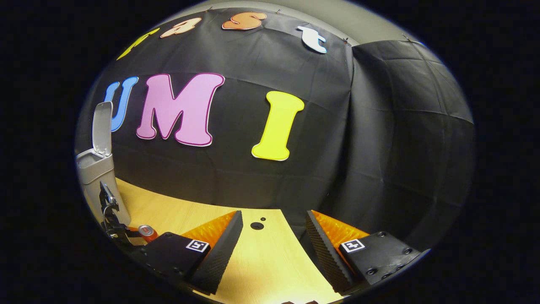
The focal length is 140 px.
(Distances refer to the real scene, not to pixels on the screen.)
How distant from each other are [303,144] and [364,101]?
0.44 m

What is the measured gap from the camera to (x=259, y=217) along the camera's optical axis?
1.721 feet

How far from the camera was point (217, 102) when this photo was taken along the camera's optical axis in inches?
15.71

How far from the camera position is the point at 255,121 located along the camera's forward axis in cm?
46.7

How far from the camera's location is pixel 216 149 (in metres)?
0.46

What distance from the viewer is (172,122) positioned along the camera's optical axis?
0.37 meters

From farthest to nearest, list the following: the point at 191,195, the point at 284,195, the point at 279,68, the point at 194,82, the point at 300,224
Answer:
the point at 300,224 > the point at 284,195 > the point at 191,195 > the point at 279,68 > the point at 194,82

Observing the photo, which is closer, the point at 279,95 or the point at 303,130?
the point at 279,95

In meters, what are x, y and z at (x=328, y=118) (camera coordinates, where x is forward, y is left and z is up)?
(0.557, -0.257, 0.197)

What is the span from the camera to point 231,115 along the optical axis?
1.417ft

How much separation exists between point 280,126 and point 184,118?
1.182 feet

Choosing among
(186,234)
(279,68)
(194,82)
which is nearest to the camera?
(186,234)

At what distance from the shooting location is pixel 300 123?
1.720 feet

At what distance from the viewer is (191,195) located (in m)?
0.50

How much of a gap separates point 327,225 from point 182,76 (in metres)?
0.58

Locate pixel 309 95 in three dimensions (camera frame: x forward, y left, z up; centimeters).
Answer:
(49.5, -15.7, 28.6)

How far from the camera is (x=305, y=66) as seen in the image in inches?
17.68

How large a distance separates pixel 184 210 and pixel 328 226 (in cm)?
56.1

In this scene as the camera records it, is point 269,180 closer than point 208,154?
No

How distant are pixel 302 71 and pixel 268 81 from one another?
0.566 ft

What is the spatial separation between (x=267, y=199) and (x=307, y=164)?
0.894ft

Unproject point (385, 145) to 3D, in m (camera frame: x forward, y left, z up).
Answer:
(0.467, -0.539, 0.053)

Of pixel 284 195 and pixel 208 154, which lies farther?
pixel 284 195
